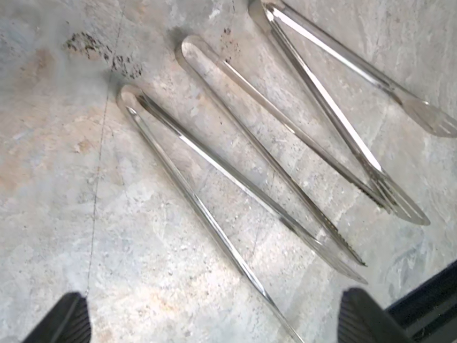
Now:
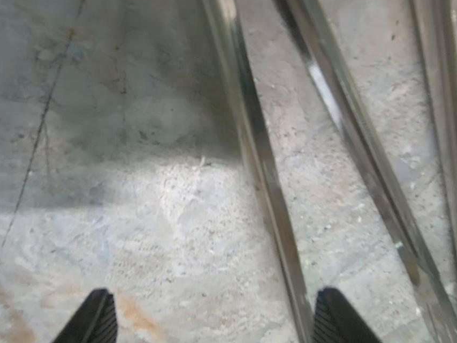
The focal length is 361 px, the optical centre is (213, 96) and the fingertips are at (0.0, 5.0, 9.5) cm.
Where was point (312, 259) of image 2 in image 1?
[237, 238]
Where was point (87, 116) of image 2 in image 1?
[111, 199]
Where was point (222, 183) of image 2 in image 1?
[177, 210]
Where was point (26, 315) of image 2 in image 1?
[105, 319]
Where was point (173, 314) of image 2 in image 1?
[179, 296]
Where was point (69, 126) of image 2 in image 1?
[105, 206]
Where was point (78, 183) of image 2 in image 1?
[114, 232]
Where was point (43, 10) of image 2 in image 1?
[87, 163]
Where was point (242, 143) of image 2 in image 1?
[178, 189]
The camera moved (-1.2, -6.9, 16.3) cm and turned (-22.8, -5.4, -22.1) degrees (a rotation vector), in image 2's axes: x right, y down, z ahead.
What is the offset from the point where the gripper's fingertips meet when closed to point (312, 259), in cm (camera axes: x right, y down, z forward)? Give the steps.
Match in image 1: (237, 238)
Lens distortion: small
Corrected for the turn = (237, 238) rotated by (22.8, 5.4, 22.1) degrees = (243, 96)
Disparity in y = 96 - 259 = -163 px
Pixels from centre = 96 - 96 = 0 px
Depth = (focal length * move down - pixels from centre * move ahead) / disparity = (361 * (-6.9) - 0 * 16.3) / (-163) = (-2490.9 - 0) / (-163) = -2490.9 / (-163) = 15.3 cm
Right of the camera ≈ 4.2 cm
Down from the camera ≈ 6.5 cm
Offset = (right, down, depth) - fingertips = (4.2, 6.5, 15.3) - (0.0, 5.0, 9.5) = (4.2, 1.5, 5.8) cm
Would the fingertips close on that exact spot? no
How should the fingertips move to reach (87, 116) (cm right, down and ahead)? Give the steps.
Match in image 1: (111, 199)
Lens distortion: small, but non-square pixels can throw off triangulation
Depth ≈ 10.9 cm
Right of the camera = (x - centre x) * depth / focal length = (87 - 213) * 10.9 / 361 = -3.8 cm
Down from the camera = (y - centre y) * depth / focal length = (116 - 96) * 10.9 / 361 = 0.6 cm
Offset = (right, down, depth) - fingertips = (-3.8, 0.6, 10.9) - (0.0, 5.0, 9.5) = (-3.8, -4.4, 1.4) cm
Would the fingertips close on that exact spot? no
